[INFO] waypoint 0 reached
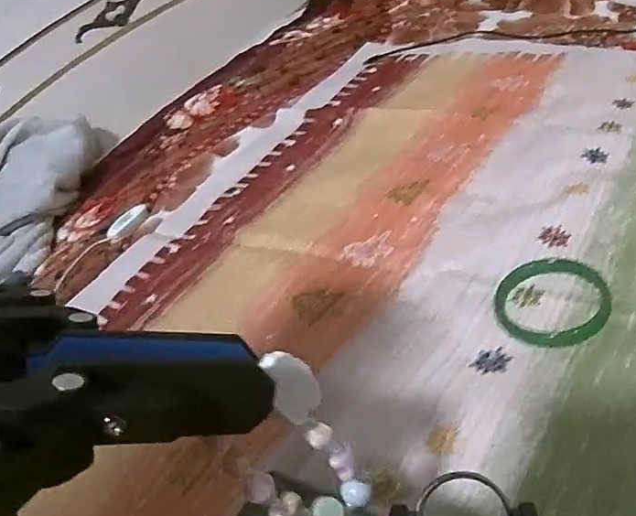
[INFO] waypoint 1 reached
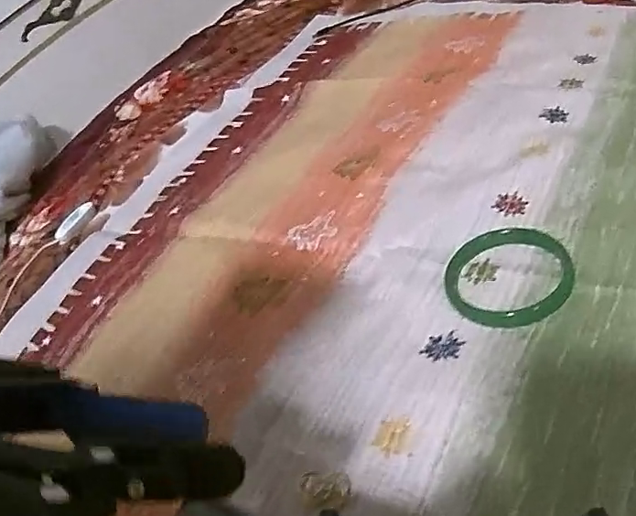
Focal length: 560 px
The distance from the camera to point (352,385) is 28.9 cm.
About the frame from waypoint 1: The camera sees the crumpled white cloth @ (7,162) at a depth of 64.0 cm.
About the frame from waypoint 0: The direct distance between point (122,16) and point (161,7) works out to 7.6 cm.
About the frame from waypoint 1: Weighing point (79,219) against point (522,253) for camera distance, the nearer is point (522,253).
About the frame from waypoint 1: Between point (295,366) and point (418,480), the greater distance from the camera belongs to point (295,366).
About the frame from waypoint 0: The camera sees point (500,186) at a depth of 43.7 cm.
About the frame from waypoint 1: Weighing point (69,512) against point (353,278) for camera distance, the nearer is point (69,512).
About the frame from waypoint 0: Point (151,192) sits 65.7 cm from the camera.
